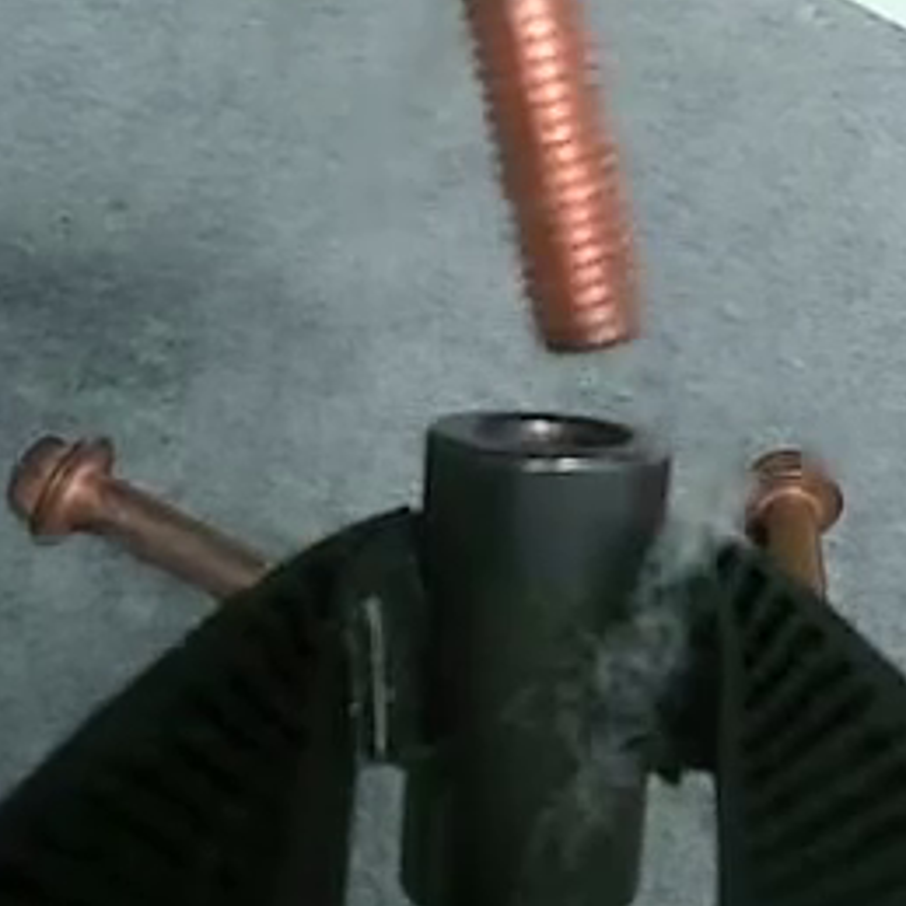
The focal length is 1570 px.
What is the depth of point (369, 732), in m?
0.102
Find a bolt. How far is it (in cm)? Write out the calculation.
Position in the image: (68, 491)
Endpoints: (12, 472), (243, 543)
Apparent size = sqrt((243 - 12)^2 + (543 - 472)^2) = 242 px
Physical size: about 3.9 cm
Depth = focal length * physical size / apparent size = 1570 * 3.9 / 242 = 25.3 cm
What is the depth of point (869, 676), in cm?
10.1
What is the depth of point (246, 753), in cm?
9.1
